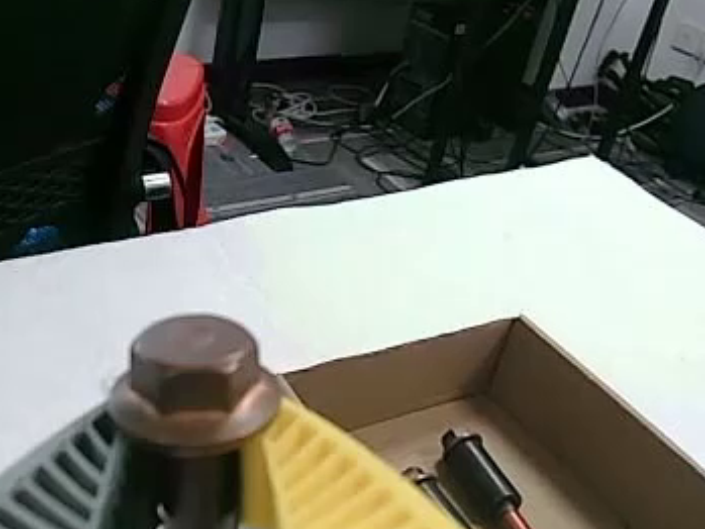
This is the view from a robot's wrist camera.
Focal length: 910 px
Q1. Could you check which is nearer to the camera, point (526, 245) or the bolt at pixel (192, 382)? Format: JSON
A1. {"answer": "bolt at pixel (192, 382)"}

Q2. What is the distance between the camera and point (665, 33)? (in centimeters) Format: JSON
A2. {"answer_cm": 270.3}

Q3. distance from camera to point (463, 49)? (in centimeters) Format: JSON
A3. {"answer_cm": 217.1}

Q4. Estimate depth: point (671, 35). (in centimeters) Format: JSON
A4. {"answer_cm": 269.8}

Q5. What distance separates point (586, 501) from the camera? (in centimeters) Format: JSON
A5. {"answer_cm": 43.8}

Q6. what depth is point (316, 384) at
(in centimeters) Format: JSON
A6. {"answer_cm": 40.6}

Q7. What's the range from the camera to point (116, 33)? (in centimeters) Format: JSON
A7. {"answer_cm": 65.3}

Q8. How long would a straight line from point (316, 384) to the bolt at pixel (192, 382) be? (in centimeters) Format: JSON
A8. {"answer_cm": 29.7}

